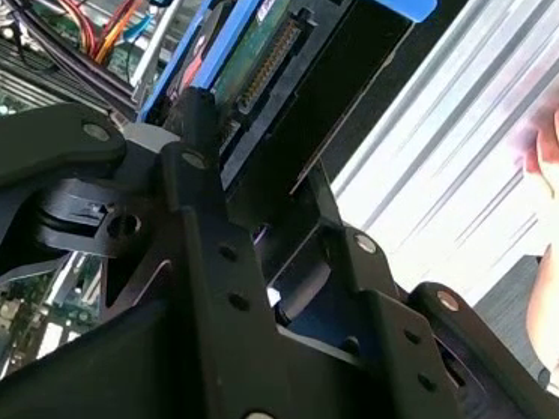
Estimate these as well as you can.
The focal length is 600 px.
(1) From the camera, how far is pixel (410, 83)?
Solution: Depth: 17.8 inches.
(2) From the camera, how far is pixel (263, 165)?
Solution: Depth: 5.4 inches.
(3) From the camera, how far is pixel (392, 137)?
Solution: Depth: 18.6 inches.
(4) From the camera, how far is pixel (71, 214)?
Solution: Depth: 4.1 inches.
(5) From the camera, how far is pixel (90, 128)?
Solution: Depth: 4.2 inches.
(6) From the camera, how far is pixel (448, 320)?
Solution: Depth: 4.6 inches.
